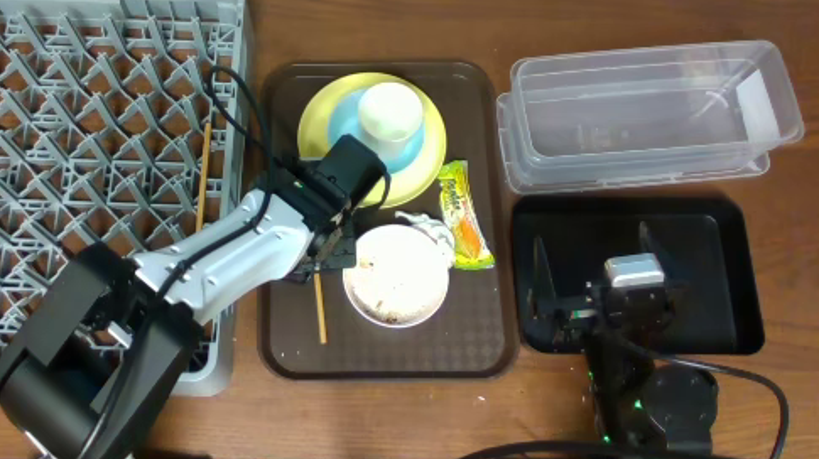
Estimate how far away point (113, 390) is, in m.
0.452
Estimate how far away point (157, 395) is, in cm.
46.7
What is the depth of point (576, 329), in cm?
71.2
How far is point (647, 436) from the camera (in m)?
0.608
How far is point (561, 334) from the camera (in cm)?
72.5
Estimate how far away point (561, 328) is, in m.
0.705
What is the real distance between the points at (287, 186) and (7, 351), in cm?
26.4
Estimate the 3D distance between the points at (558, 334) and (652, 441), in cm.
14.2
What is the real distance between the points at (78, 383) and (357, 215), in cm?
41.0
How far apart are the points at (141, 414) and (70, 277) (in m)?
0.092
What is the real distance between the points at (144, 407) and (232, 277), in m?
0.109
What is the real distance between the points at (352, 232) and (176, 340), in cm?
38.9
